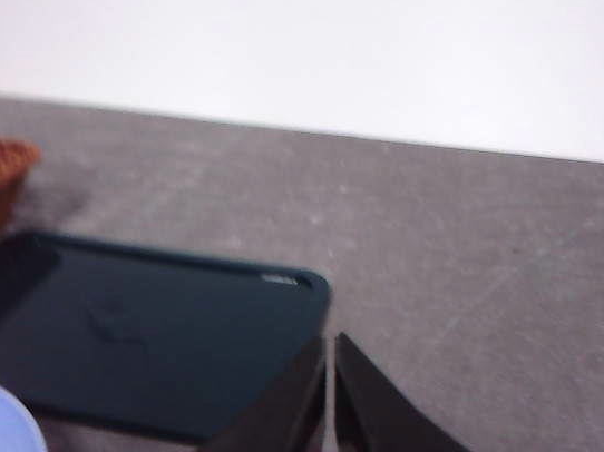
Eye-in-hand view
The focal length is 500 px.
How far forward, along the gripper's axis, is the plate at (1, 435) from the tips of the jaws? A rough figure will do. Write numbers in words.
nine centimetres

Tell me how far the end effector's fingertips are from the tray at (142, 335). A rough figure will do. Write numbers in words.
twenty-four centimetres

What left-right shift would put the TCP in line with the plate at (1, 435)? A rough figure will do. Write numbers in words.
sixteen centimetres left

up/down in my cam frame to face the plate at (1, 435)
down

